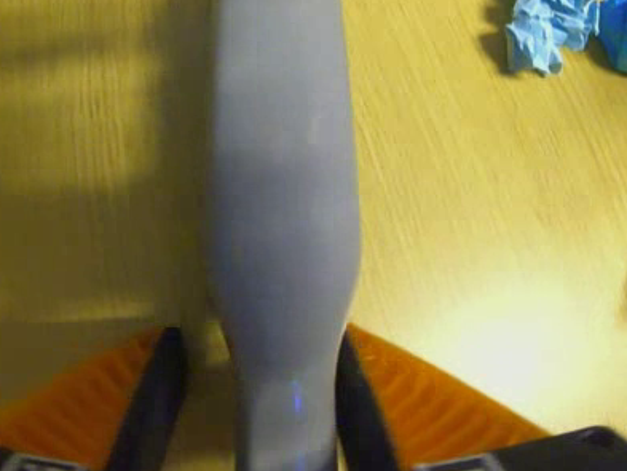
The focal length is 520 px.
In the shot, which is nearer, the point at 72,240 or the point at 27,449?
the point at 27,449

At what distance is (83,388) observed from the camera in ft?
0.35

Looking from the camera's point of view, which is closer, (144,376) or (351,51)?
(144,376)

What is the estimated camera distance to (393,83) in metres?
0.16

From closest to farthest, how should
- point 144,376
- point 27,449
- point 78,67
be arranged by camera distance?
point 27,449 < point 144,376 < point 78,67

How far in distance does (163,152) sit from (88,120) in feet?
0.09

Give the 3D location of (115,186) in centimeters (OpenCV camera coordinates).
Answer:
(-5.9, -1.5, 14.4)

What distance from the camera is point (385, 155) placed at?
0.509 ft

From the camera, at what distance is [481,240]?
0.509 ft

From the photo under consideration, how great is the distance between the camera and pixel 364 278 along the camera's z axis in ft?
0.49

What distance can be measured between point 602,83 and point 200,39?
155 mm

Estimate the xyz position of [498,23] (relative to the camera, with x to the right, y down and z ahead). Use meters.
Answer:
(0.073, -0.086, 0.168)

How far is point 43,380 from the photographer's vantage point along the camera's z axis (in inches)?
5.24

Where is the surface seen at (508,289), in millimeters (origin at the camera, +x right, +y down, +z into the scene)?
(61, 22, 154)

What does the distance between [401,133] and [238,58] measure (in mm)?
67

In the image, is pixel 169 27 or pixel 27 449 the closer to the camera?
pixel 27 449

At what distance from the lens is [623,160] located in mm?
166

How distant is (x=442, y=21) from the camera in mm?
166

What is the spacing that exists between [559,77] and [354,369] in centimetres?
13.7

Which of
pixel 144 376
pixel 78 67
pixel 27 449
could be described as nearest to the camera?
pixel 27 449

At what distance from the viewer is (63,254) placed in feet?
0.46

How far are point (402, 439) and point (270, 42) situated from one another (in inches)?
4.05

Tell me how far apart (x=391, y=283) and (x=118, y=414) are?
8.5 centimetres
